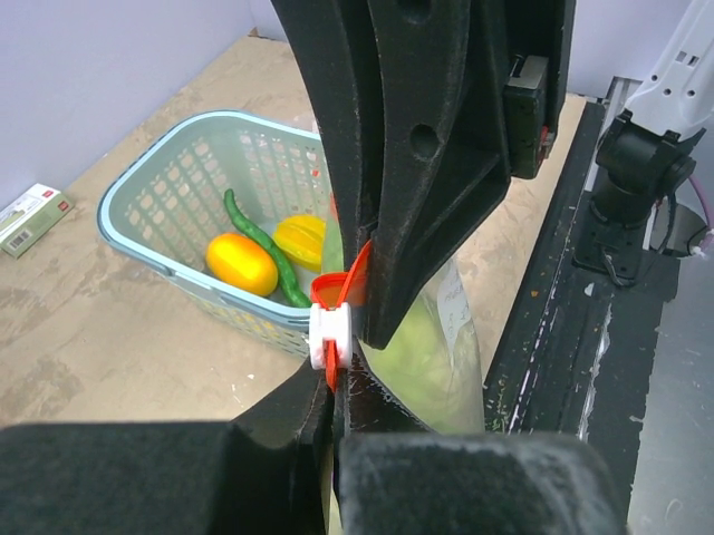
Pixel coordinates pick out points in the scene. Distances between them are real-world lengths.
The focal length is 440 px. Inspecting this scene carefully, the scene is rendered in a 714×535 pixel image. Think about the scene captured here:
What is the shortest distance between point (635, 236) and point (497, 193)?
455 mm

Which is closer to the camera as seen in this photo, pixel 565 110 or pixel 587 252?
pixel 587 252

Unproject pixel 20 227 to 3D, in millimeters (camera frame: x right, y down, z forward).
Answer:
(-486, -62, 609)

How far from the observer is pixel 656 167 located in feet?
1.41

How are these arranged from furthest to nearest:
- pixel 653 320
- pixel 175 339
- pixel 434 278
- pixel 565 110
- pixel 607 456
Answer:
pixel 565 110 → pixel 175 339 → pixel 653 320 → pixel 607 456 → pixel 434 278

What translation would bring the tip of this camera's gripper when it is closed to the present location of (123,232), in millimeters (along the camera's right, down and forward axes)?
(-218, -62, 259)

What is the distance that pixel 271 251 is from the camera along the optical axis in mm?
527

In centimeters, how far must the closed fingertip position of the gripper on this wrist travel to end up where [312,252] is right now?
37.0

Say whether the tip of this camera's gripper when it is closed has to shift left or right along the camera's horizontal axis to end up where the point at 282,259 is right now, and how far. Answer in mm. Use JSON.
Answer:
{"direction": "left", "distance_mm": 88}

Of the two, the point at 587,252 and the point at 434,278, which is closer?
the point at 434,278

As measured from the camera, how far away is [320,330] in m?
0.11

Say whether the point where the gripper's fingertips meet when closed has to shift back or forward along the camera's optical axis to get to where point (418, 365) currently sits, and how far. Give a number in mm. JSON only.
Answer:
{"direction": "forward", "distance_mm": 62}

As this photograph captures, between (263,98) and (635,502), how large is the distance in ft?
2.55

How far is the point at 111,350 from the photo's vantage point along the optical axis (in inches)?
20.32

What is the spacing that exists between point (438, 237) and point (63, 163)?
2.463ft

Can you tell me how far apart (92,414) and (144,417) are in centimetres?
6.3

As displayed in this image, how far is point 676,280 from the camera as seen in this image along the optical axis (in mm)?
486

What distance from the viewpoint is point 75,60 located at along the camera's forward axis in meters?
0.66

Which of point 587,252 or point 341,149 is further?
point 587,252

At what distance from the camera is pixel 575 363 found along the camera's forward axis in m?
0.45

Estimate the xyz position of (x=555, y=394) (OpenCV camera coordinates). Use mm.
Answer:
(194, 124, 434)

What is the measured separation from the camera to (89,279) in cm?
58.3

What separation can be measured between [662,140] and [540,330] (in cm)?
22.3

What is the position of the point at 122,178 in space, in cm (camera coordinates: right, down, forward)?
(-23.5, -9.1, 42.1)

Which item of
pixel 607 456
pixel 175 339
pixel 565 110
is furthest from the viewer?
pixel 565 110

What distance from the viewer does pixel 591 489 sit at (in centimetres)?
3.0

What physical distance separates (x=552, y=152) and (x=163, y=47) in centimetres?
69.5
